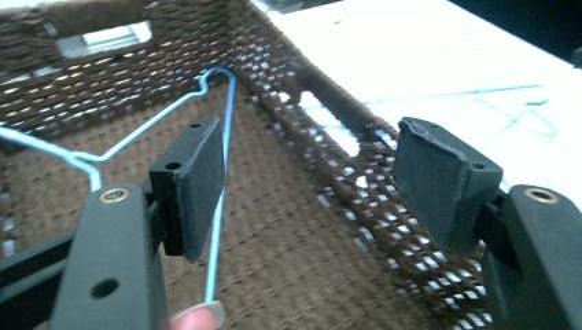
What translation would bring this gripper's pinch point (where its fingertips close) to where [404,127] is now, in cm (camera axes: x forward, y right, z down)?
(0.2, 3.7, -0.9)

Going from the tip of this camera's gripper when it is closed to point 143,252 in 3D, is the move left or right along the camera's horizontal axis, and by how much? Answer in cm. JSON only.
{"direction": "left", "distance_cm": 3.3}

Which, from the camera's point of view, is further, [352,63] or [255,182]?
[352,63]

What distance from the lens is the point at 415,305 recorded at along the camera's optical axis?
0.781 ft

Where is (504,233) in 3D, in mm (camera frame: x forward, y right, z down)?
(71, 52, 16)

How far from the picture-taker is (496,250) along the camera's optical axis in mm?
75

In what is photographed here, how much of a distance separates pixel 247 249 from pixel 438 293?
0.150 meters

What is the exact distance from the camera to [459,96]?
42.8 cm

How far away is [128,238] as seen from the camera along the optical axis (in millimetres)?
59

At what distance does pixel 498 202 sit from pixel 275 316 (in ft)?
0.617

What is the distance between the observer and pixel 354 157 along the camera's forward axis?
240 mm

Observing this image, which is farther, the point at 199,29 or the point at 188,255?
the point at 199,29

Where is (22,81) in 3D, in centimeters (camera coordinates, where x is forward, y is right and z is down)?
(26.1, -23.7, -7.4)

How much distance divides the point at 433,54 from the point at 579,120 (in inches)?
8.87

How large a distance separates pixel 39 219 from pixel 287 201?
210mm

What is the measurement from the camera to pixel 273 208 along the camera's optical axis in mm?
279

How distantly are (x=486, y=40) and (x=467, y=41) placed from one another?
4.6 cm

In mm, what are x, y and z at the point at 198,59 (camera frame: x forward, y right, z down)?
(356, -111, -126)

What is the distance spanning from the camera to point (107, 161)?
11.40 inches

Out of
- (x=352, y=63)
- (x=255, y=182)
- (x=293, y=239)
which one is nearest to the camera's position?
(x=293, y=239)

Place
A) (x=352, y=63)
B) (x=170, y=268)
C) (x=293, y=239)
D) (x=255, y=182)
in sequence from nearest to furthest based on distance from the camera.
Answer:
(x=170, y=268)
(x=293, y=239)
(x=255, y=182)
(x=352, y=63)

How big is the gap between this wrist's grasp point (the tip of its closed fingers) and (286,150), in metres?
0.215

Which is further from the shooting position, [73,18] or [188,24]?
[188,24]

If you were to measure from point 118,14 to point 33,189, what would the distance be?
17.4cm

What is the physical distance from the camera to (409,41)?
513 mm

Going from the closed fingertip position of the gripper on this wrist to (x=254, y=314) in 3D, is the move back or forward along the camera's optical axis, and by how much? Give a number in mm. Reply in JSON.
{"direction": "forward", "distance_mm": 114}

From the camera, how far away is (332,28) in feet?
1.681
